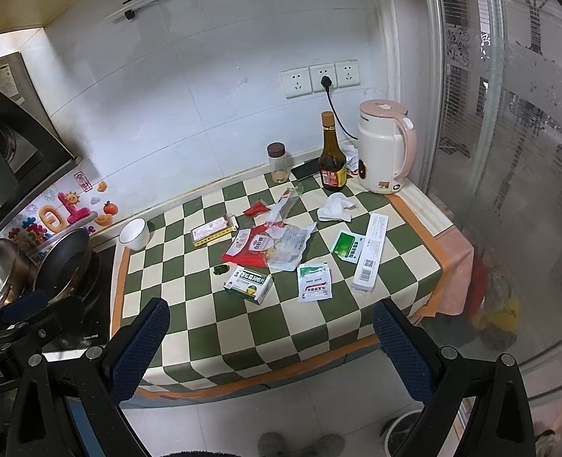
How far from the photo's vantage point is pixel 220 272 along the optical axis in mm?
631

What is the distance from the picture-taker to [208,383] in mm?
548

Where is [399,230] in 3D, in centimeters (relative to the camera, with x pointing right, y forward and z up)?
(31.5, 60.4, -0.4)

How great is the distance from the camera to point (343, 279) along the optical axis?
0.544 m

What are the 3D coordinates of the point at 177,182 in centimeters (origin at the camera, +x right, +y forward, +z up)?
(-38.2, 85.3, 17.2)

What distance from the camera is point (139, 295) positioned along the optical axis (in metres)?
0.631

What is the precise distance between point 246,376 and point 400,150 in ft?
2.345

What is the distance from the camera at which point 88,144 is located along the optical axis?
24.64 inches

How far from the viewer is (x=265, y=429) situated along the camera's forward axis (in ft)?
2.980

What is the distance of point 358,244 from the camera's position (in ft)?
1.974

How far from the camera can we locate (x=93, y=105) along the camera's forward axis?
21.67 inches

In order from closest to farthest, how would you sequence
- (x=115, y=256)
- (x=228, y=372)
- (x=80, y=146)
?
(x=228, y=372) < (x=80, y=146) < (x=115, y=256)

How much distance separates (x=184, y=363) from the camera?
1.539 feet

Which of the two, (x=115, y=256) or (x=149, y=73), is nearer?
(x=149, y=73)

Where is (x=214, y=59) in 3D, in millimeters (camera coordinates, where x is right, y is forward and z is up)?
(-195, 607, 518)

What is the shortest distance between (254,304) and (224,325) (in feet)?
0.281

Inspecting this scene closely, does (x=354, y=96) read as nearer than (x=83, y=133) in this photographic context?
No

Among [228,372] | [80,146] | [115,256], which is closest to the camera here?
[228,372]

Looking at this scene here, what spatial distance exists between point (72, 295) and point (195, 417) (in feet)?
3.091

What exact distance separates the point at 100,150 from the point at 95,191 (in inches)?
6.90

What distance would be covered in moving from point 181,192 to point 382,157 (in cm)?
71.1

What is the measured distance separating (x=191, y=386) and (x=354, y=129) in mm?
1058

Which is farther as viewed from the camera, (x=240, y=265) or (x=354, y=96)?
(x=354, y=96)
